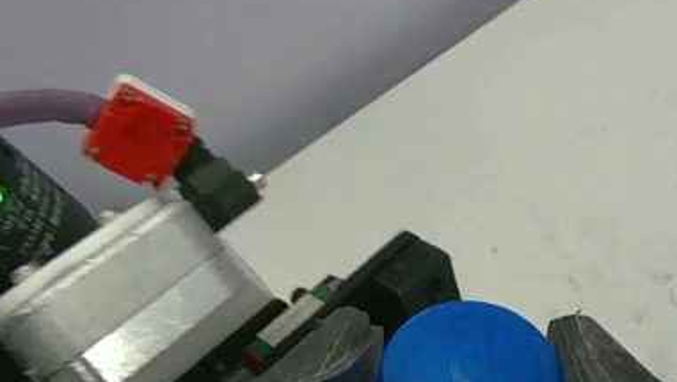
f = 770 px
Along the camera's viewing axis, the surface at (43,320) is 18.1 cm out.
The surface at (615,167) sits 64.4 cm from the camera.
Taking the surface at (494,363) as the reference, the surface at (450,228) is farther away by 55.8 cm.
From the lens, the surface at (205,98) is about 74.6 cm away.
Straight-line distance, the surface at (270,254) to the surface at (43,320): 53.9 cm.
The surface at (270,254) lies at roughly 71.9 cm from the camera.
